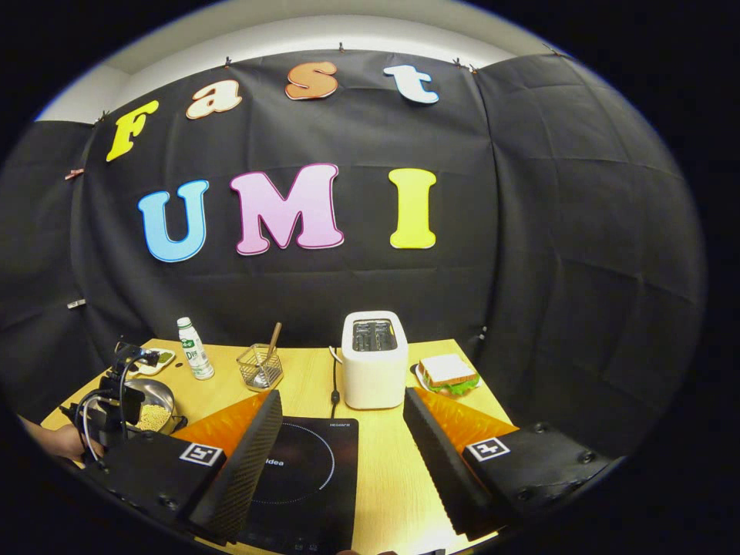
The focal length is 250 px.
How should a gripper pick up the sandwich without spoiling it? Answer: Grip it gently from the sides and keep it level so the bread isn't crushed and the filling doesn't slip out.
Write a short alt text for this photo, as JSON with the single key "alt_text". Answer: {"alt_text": "Fisheye view of a kitchen-style tabletop in front of a black curtain decorated with colorful letters"}
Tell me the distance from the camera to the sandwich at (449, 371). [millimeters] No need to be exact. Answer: I'd estimate 494mm.
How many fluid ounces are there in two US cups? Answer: 16 fluid ounces
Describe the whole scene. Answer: A light wooden table holds a white toaster, a sandwich, a white bottle, a wire basket and a black cooktop. Behind it hangs a black curtain with big colorful letters, and two gripper jaws reach in from the bottom of the view. A hand is partly visible at the left.
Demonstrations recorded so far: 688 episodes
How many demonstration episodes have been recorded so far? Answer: 688 episodes have been recorded so far.
